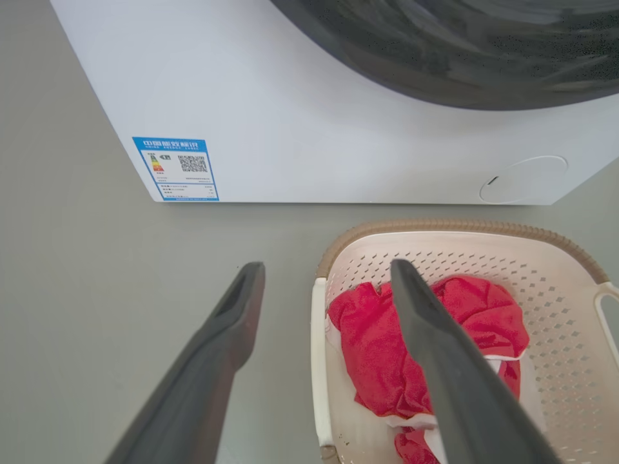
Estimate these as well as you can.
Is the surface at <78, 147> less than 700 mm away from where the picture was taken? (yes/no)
Yes.
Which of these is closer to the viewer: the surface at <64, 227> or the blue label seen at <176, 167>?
The blue label seen at <176, 167>.
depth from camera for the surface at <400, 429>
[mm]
About 314 mm.
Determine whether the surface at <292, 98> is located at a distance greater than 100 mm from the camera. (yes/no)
Yes.
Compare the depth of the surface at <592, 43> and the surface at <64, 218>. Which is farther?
The surface at <64, 218>.
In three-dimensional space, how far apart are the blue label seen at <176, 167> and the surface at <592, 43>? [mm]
About 357 mm.
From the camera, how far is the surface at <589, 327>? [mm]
About 292 mm.
